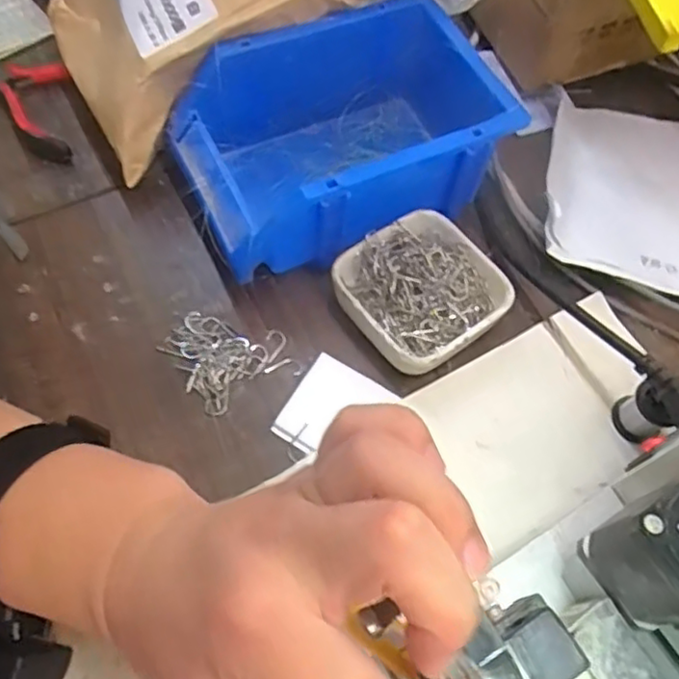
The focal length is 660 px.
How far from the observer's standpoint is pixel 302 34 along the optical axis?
0.388 metres

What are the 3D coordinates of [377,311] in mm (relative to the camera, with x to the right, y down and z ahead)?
(22, -16, 377)

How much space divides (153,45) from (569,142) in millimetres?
263

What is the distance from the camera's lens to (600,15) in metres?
0.420

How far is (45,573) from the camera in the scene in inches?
9.97

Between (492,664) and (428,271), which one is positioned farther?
(428,271)

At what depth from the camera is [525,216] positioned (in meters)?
0.414

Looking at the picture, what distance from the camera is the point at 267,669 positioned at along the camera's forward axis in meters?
0.178

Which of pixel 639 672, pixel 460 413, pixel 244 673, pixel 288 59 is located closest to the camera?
pixel 244 673

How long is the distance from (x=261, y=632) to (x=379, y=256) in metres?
0.238

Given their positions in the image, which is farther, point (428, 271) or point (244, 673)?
point (428, 271)

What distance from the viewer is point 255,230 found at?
0.354 metres

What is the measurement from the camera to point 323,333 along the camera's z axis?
1.265 feet

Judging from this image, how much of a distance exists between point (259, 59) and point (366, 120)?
0.322 feet

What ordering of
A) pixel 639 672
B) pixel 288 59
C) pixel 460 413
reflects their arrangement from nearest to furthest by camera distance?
pixel 639 672
pixel 460 413
pixel 288 59

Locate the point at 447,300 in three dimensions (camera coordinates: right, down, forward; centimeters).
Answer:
(6.0, -2.2, 36.3)

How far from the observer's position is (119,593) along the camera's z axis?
0.749 ft

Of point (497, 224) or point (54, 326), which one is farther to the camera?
point (497, 224)

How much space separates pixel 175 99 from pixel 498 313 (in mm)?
229

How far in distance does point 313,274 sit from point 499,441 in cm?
14.5

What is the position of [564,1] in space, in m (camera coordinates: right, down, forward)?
(0.139, -0.209, 0.403)

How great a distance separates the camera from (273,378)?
0.369m

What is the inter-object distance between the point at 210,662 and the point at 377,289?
0.231 meters
